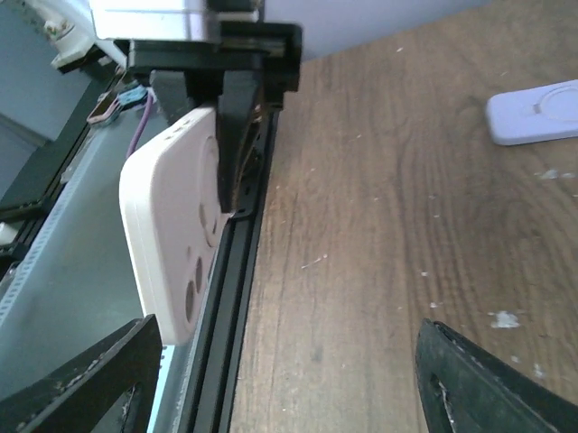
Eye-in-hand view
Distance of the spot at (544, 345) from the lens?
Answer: about 28.0 cm
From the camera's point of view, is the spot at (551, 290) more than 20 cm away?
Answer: yes
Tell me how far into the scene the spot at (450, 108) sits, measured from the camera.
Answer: about 45.4 cm
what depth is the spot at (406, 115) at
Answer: about 47.8 cm
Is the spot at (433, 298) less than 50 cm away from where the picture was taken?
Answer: yes
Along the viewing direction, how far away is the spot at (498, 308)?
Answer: about 30.7 cm
